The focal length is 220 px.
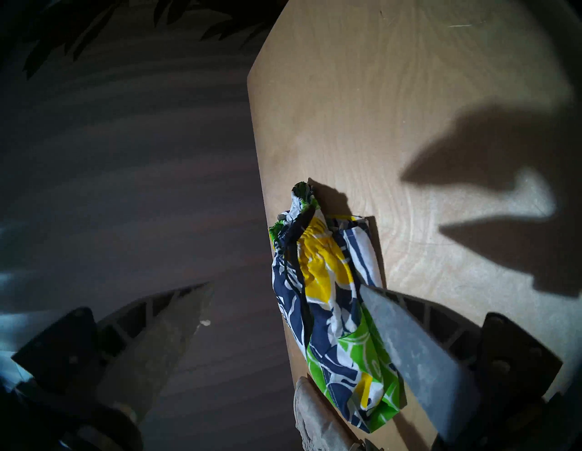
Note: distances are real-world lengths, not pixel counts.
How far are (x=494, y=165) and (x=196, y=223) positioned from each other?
38.69 inches

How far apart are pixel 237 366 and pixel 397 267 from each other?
1251 millimetres

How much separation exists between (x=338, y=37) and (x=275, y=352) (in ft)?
4.433

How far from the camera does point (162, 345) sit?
0.070 m

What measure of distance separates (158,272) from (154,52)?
0.940 m

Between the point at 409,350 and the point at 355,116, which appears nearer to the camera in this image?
the point at 409,350

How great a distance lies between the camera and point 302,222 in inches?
8.55

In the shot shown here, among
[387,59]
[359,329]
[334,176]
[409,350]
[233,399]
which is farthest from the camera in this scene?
[233,399]

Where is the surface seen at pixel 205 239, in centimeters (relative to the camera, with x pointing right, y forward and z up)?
(-36.3, 96.6, -6.9)

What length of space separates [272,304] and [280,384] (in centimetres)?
56.1

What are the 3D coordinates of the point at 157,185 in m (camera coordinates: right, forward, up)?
(-0.535, 0.866, 0.156)

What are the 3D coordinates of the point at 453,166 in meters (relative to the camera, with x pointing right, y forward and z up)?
(0.101, 0.123, 0.035)

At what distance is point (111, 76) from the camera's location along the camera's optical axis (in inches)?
28.94

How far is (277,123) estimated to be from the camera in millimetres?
364

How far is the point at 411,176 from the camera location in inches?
6.09

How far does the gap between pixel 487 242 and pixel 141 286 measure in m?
1.120

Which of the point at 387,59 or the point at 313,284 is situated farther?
the point at 313,284

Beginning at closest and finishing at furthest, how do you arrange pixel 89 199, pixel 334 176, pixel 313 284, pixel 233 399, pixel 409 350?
pixel 409 350 < pixel 313 284 < pixel 334 176 < pixel 89 199 < pixel 233 399

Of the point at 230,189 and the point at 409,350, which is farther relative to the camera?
the point at 230,189

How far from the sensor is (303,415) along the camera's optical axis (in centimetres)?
42.2

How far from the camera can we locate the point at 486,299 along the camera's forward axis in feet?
0.378

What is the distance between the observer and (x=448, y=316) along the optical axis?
67mm

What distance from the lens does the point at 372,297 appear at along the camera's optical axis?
0.316ft
